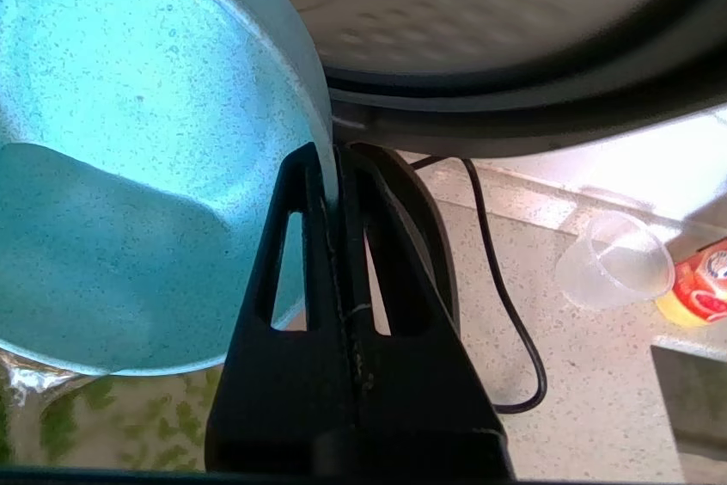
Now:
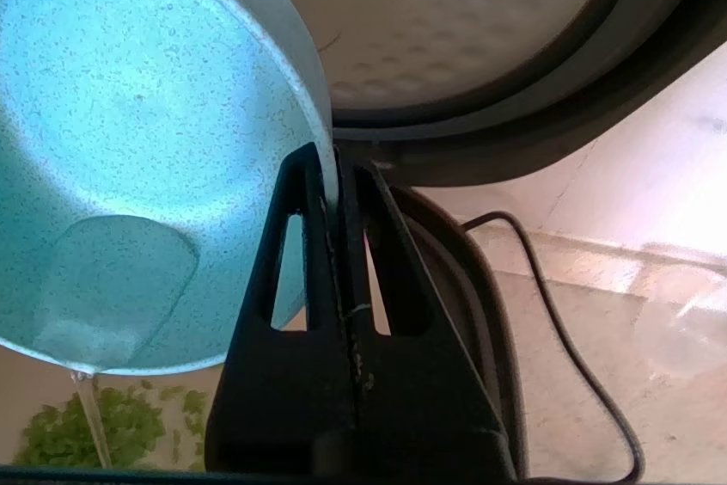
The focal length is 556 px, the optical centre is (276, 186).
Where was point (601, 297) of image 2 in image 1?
[534, 232]
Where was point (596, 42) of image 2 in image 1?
[613, 64]
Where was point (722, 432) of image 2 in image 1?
[614, 360]
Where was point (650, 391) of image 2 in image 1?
[561, 322]
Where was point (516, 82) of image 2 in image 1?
[513, 76]
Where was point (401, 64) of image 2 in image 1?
[394, 38]
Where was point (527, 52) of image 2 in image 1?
[534, 53]
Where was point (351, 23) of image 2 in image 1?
out of view
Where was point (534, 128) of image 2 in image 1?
[522, 122]
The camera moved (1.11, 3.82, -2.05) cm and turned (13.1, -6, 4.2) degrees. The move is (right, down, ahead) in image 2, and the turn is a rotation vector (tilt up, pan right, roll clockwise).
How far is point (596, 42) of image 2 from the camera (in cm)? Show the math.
Match in image 1: (613, 64)
Lens distortion: small
Without the rotation = (613, 64) rotated by (-13.1, 6, -4.2) degrees = (681, 162)
Parallax in y = 162 - 42 = 120 px
Pixels from centre = 162 - 186 = -24 px
Depth = (focal length * move down - pixels from centre * move ahead) / parallax = (556 * 3.82 - (-24) * (-2.05)) / 120 = (2123.92 - 49.2) / 120 = 2074.72 / 120 = 17.3 cm
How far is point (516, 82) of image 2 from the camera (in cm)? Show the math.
Match in image 1: (513, 76)
Lens distortion: small
Without the rotation = (513, 76) rotated by (-13.1, 6, -4.2) degrees = (575, 183)
Parallax in y = 183 - 82 = 101 px
Pixels from centre = 183 - 186 = -3 px
Depth = (focal length * move down - pixels from centre * move ahead) / parallax = (556 * 3.82 - (-3) * (-2.05)) / 101 = (2123.92 - 6.15) / 101 = 2117.77 / 101 = 21.0 cm
